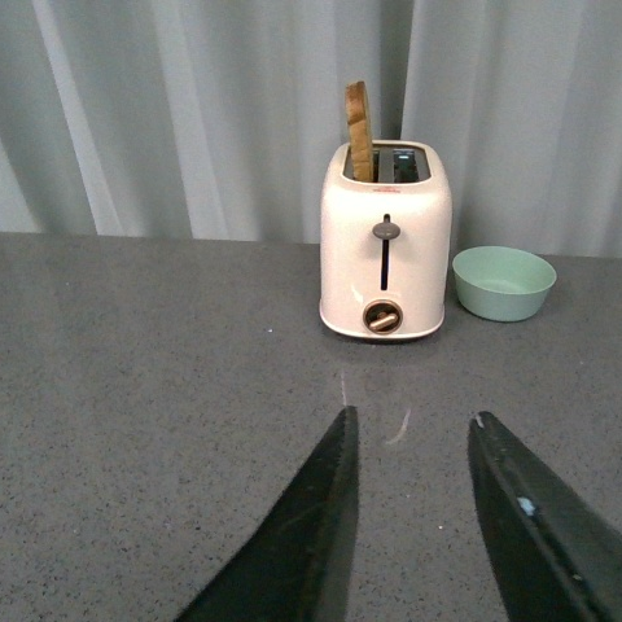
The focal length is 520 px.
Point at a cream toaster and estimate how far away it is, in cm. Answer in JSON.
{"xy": [386, 227], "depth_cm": 44.9}
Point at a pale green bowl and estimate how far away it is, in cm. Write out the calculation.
Position in the image: (516, 277)
Endpoints: (456, 283), (553, 283)
Size in the image = 553 − 456 = 97 px
True size ≈ 11.5 cm
Distance from the camera = focal length × true size ÷ size in the image = 520 × 11.5 ÷ 97 = 61.6 cm
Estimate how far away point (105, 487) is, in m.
0.385
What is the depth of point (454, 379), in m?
0.506
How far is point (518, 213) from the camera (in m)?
0.718
